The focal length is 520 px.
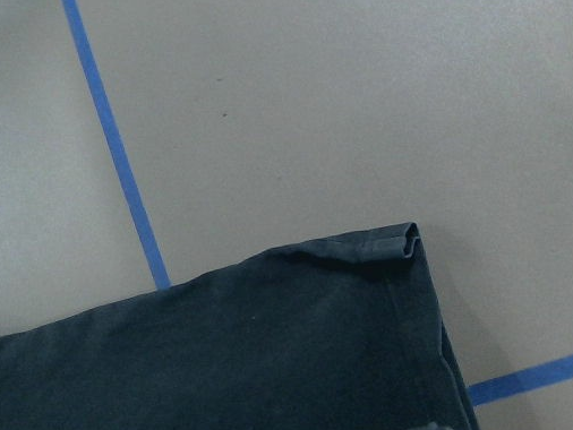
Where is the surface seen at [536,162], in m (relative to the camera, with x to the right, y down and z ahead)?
(0.119, -0.025, 0.250)

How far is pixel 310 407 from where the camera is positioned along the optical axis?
10.44 inches

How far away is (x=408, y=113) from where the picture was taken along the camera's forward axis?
270mm

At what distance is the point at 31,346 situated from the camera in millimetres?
328

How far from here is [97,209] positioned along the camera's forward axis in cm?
32.8

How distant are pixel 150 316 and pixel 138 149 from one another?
10.1 centimetres

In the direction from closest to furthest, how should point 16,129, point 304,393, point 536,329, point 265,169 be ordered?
point 536,329 < point 304,393 < point 265,169 < point 16,129

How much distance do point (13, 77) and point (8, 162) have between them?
0.058 m

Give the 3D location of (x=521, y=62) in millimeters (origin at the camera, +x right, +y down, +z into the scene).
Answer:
(113, -74, 254)

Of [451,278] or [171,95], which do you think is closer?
[451,278]

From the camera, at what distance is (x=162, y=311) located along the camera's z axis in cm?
30.0

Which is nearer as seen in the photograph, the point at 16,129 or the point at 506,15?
the point at 506,15

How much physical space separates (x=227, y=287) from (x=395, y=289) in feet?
0.303

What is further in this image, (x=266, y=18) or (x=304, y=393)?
(x=266, y=18)

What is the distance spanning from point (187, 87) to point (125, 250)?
106 mm

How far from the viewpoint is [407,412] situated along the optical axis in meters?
0.251

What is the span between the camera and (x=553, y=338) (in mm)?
243

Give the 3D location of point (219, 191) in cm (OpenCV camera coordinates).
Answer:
(-3.9, -1.3, 30.2)

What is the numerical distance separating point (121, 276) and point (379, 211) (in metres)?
0.162

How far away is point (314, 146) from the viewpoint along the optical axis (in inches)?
11.23

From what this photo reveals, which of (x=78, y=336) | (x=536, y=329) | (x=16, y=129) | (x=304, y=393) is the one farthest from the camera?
(x=16, y=129)

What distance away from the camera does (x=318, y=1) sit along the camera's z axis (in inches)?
11.39

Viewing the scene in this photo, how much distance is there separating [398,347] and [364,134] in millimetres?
111
